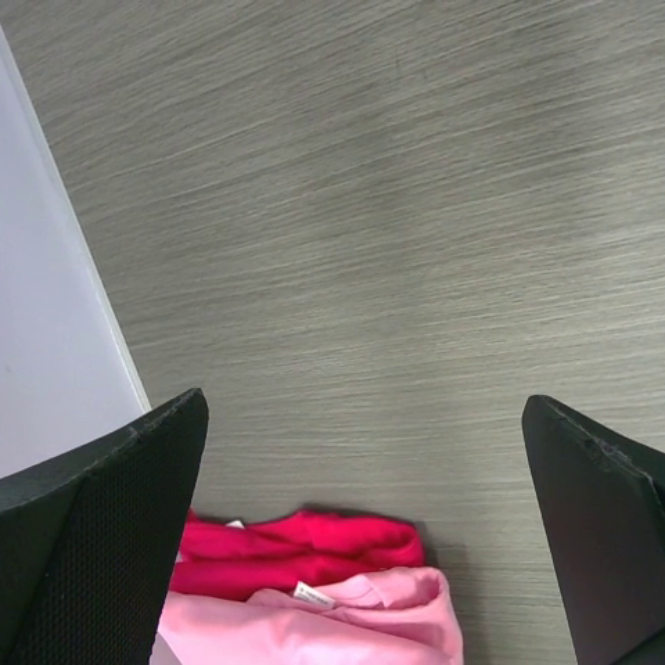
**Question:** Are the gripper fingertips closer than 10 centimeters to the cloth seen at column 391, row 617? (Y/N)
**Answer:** N

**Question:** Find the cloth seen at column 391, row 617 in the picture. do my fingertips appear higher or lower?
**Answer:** higher

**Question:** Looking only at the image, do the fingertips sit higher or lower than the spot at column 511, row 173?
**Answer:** lower

